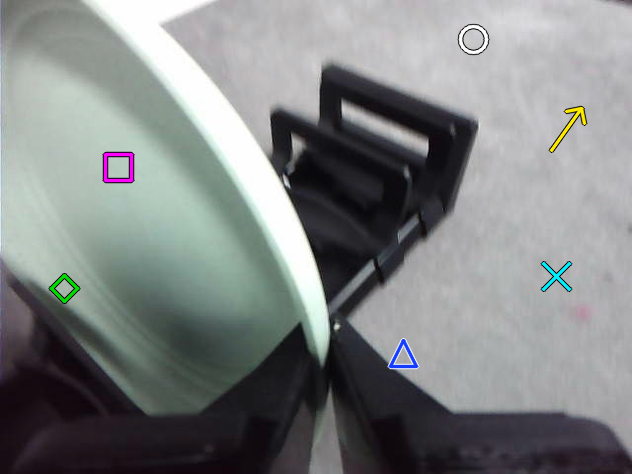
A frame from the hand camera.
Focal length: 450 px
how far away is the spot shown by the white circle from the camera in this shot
49.1 cm
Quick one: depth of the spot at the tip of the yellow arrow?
40.5 cm
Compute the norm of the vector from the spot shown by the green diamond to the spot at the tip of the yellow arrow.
42.6 cm
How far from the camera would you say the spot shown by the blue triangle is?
25.8 cm
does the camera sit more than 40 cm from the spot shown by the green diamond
No
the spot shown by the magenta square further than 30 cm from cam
No
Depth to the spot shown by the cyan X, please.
28.9 cm
